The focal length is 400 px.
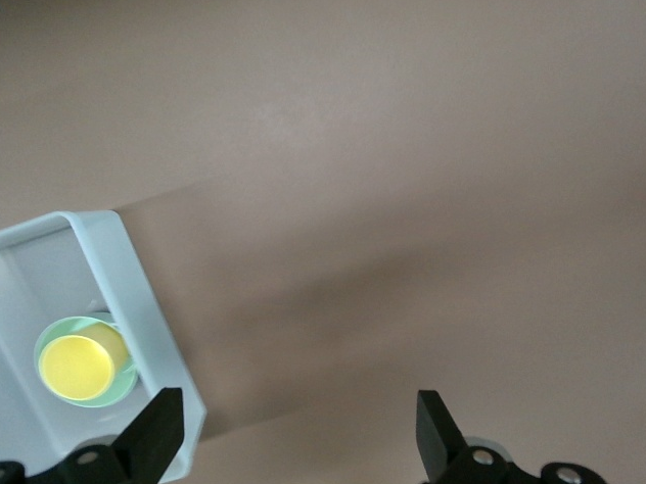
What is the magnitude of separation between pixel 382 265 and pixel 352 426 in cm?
23.6

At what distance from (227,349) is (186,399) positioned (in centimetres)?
7.8

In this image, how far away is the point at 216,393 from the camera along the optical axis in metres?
0.540

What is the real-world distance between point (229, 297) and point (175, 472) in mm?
209

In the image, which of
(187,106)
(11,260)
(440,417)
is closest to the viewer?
(440,417)

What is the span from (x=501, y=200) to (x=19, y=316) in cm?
63.5

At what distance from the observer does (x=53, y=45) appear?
1.474 ft

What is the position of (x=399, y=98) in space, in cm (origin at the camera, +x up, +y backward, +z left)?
(16.7, -46.1, -8.9)

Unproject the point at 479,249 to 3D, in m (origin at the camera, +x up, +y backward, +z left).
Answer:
(-0.010, -0.498, -0.199)

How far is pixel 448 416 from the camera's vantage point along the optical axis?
0.126m

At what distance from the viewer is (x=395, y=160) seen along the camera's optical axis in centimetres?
47.5

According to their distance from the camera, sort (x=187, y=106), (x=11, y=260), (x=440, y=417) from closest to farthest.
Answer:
(x=440, y=417), (x=187, y=106), (x=11, y=260)

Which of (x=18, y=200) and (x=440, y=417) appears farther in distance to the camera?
(x=18, y=200)

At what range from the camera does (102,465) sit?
0.100 m

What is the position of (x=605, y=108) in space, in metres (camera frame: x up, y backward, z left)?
(0.158, -0.463, -0.335)

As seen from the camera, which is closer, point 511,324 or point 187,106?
point 187,106

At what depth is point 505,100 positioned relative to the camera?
46.1 centimetres

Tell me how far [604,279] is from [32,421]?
789mm

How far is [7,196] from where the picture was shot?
19.07 inches

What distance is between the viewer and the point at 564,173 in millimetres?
478

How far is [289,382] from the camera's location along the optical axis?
1.759ft

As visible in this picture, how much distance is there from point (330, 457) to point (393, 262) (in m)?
0.300

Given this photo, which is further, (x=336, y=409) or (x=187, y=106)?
(x=336, y=409)
